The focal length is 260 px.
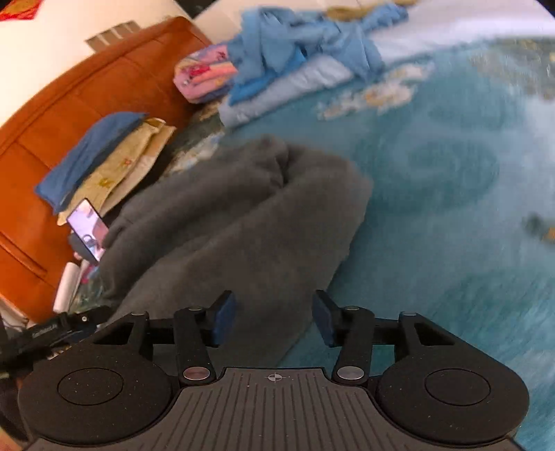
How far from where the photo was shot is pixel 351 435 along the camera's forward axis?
37 mm

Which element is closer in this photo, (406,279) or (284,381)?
(284,381)

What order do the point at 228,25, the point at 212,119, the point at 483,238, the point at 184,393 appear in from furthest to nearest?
the point at 228,25
the point at 212,119
the point at 483,238
the point at 184,393

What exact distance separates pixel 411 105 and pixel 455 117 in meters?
0.074

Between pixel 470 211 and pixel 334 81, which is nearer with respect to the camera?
pixel 470 211

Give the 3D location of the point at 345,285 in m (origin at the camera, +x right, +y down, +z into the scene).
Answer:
(0.053, 0.036, 0.188)

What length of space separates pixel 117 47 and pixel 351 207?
1.360 meters

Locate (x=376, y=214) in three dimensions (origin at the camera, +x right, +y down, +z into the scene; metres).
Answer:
(0.087, -0.020, 0.210)

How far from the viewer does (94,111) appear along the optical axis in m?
0.728

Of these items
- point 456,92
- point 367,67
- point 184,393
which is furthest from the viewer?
point 367,67

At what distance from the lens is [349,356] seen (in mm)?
65

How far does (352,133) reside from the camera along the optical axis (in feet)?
1.022

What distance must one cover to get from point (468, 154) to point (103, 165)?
778 mm

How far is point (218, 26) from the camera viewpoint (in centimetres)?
137.7

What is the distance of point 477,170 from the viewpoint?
0.548ft

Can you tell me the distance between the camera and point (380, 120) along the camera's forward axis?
29.4 centimetres

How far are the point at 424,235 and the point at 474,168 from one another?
0.086m

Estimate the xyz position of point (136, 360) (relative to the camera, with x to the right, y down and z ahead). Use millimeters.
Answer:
(-37, 32, 56)

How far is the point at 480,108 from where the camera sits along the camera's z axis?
0.648 ft

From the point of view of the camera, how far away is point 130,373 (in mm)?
51

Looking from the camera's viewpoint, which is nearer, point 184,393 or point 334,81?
point 184,393

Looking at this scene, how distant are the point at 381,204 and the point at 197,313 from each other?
0.181m

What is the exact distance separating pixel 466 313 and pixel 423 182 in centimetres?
12.3
